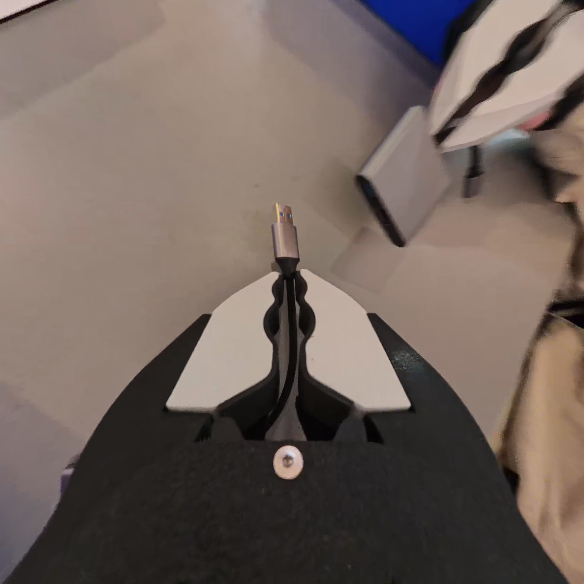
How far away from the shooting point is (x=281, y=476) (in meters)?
0.048

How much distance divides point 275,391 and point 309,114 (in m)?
0.241

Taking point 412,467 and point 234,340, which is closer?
point 412,467

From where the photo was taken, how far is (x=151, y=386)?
0.222 ft

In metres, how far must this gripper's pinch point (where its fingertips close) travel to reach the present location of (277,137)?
0.140

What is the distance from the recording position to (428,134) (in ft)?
0.453

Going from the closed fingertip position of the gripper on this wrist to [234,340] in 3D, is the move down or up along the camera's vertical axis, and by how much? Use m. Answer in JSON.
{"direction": "down", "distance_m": 0.026}

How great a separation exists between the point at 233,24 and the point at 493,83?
8.91 inches

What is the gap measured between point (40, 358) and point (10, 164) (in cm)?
13.1

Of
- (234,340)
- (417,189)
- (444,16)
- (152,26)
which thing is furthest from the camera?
(444,16)

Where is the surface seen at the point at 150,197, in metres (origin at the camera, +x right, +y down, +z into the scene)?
(-0.102, -0.068, 0.177)

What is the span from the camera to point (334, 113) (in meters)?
0.227

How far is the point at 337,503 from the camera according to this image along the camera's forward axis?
44 mm

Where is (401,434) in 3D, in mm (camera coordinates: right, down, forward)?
(26, 33, 57)

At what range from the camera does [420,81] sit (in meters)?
0.259

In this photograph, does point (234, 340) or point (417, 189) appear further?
point (417, 189)

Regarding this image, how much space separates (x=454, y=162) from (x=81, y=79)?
12.93 inches

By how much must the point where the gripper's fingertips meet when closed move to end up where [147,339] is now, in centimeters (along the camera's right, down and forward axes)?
(-9.1, 4.0, 1.3)

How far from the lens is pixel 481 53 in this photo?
13.7 cm

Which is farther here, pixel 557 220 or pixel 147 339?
pixel 557 220

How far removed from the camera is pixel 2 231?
0.154 m

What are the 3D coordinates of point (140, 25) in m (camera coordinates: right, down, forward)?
(-0.127, -0.225, 0.207)

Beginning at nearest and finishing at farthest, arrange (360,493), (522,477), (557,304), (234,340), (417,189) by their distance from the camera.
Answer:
(360,493) → (234,340) → (417,189) → (522,477) → (557,304)

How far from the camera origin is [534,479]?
0.252m

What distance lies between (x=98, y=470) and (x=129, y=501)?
1.4cm

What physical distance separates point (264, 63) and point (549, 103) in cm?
21.6

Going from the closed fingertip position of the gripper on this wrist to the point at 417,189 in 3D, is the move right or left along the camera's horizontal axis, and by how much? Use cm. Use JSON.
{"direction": "right", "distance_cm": 7.4}
